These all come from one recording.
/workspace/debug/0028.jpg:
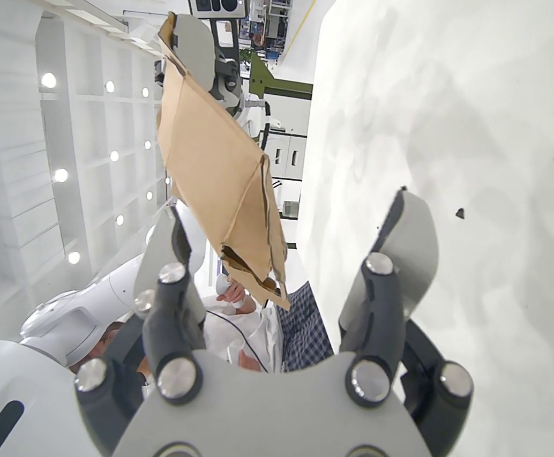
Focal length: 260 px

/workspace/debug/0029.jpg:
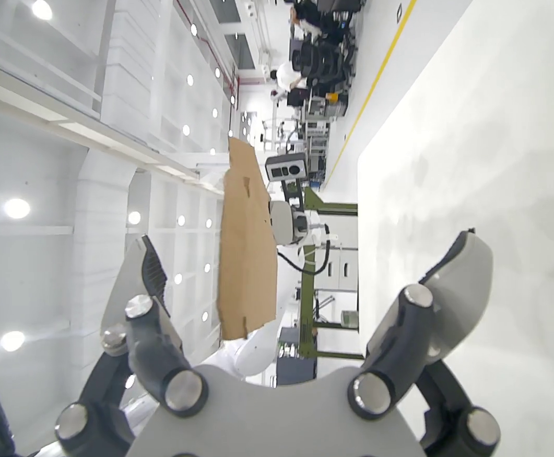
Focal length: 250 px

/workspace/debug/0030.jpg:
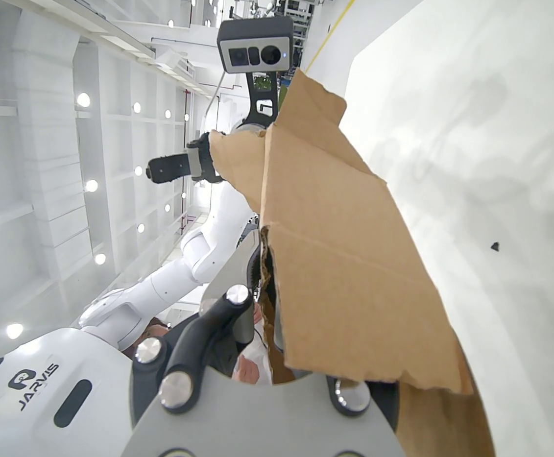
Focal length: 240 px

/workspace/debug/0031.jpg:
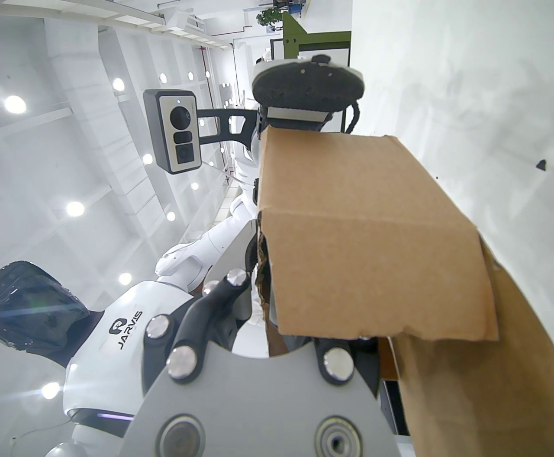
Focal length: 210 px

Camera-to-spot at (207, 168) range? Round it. 6.6m
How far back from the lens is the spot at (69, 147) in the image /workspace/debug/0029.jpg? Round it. 3.8m
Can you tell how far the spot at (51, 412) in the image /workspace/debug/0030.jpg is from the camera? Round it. 0.3m
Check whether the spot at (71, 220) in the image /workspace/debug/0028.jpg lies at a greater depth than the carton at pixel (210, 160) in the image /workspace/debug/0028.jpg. Yep
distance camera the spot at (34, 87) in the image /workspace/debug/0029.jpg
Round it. 2.7m
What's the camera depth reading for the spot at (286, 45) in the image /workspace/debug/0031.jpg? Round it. 0.7m
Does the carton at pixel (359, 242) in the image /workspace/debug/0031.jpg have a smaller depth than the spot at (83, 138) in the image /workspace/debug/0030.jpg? Yep
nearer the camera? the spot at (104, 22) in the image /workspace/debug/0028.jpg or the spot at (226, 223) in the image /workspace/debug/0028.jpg The spot at (226, 223) in the image /workspace/debug/0028.jpg
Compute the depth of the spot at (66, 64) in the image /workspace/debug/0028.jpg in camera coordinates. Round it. 3.6m
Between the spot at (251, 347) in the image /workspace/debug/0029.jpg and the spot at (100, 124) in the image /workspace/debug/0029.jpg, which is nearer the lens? The spot at (251, 347) in the image /workspace/debug/0029.jpg
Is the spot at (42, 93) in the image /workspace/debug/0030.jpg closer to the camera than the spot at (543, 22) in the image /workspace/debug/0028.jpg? Nope
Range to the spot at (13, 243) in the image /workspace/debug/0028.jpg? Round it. 3.6m
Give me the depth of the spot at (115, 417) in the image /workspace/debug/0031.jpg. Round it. 0.3m
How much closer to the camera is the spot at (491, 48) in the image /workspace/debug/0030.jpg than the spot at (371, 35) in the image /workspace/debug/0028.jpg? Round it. 0.1m
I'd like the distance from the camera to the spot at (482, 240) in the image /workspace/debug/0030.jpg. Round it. 0.2m
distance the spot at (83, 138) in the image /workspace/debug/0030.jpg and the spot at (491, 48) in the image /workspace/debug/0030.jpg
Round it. 5.5m
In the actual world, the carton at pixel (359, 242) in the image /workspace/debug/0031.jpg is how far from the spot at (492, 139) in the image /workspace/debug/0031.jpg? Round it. 0.2m
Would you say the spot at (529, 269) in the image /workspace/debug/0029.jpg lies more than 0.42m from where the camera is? Nope
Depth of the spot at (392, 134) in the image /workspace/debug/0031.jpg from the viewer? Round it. 0.3m
